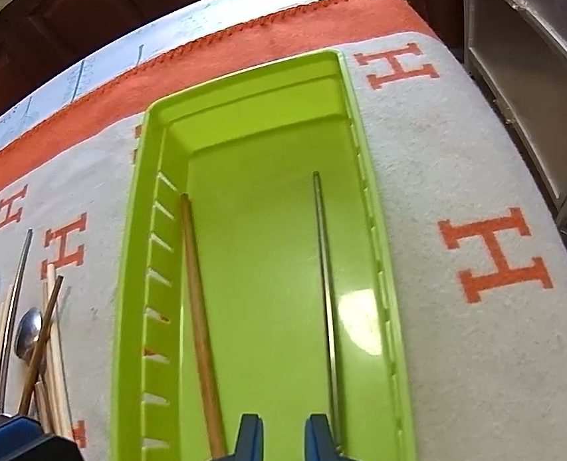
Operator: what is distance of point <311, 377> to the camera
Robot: Roughly 0.170 meters.
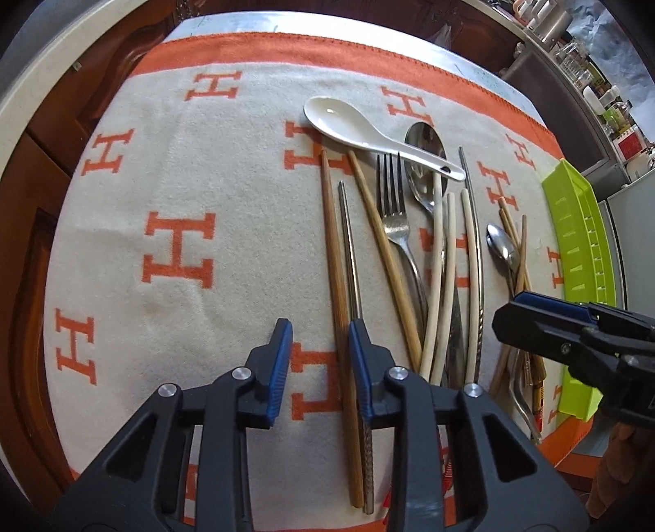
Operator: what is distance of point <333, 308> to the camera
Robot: Roughly 0.135 meters.
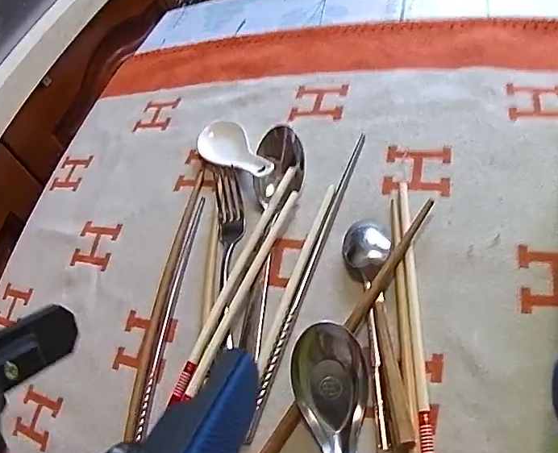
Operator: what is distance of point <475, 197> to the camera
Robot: Roughly 0.293 meters.
